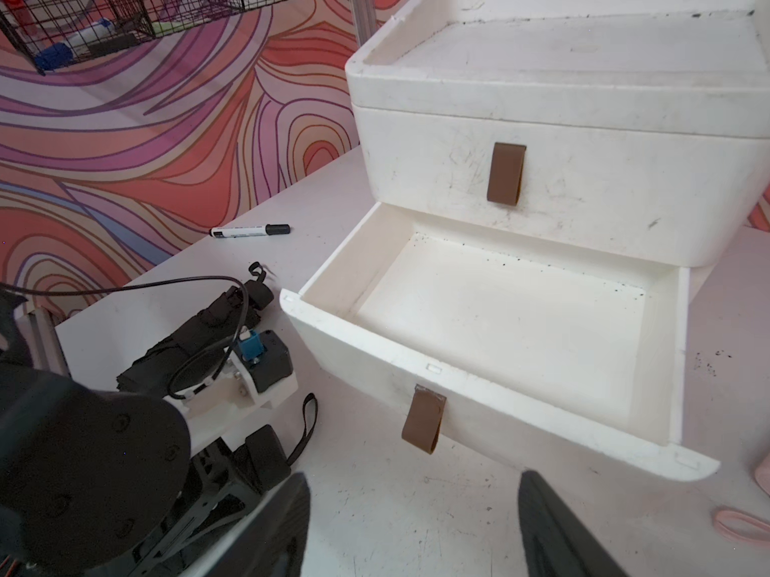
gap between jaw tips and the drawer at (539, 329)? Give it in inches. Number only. 8.5
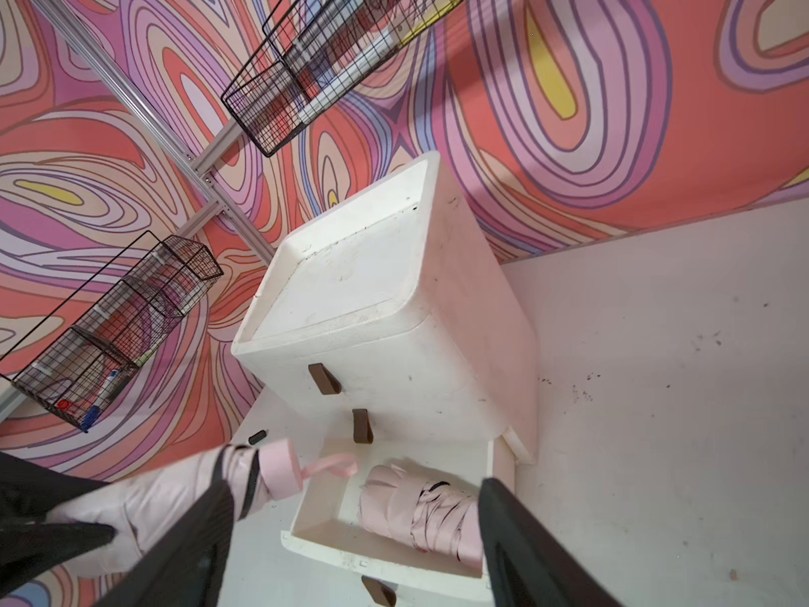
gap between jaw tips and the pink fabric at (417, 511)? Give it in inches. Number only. 12.6
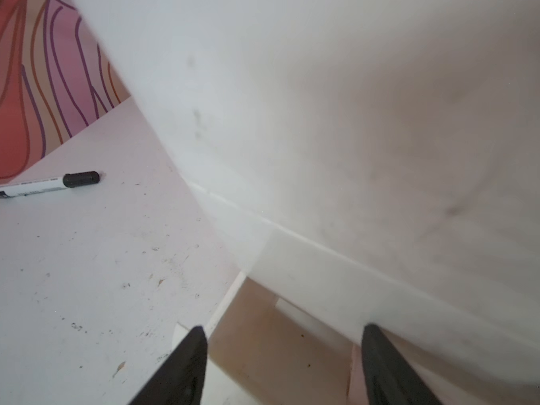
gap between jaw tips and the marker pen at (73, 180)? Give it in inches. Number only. 14.1
